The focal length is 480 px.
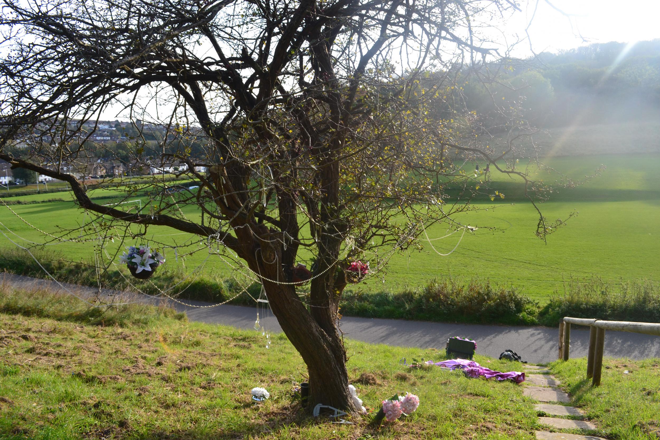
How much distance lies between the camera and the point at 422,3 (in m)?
4.94

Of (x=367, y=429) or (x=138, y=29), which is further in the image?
(x=367, y=429)

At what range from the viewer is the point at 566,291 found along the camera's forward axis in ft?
43.7

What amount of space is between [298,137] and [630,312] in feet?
34.8

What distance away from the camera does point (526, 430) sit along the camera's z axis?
441 cm

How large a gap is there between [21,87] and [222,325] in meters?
7.70

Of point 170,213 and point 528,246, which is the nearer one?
point 170,213

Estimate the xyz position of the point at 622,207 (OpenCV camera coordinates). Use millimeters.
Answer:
(18600, -790, 30844)

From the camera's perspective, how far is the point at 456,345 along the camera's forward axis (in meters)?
8.52

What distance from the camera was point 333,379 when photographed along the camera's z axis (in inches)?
193

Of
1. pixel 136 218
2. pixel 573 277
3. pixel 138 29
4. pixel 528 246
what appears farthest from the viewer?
pixel 528 246

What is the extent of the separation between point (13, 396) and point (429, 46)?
5125mm

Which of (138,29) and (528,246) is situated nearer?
(138,29)

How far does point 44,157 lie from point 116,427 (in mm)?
2505

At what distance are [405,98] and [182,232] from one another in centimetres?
2203

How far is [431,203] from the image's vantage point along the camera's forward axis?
15.1 feet

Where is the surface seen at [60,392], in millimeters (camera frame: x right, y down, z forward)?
(-2687, 1725, 4832)

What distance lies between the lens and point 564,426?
4512mm

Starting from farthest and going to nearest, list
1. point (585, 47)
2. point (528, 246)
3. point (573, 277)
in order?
1. point (528, 246)
2. point (573, 277)
3. point (585, 47)

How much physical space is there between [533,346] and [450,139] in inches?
287

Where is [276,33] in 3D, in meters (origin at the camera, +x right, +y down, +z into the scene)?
(-0.52, -1.81, 4.70)

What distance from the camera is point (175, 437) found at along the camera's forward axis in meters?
4.22

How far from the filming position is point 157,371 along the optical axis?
6.05m
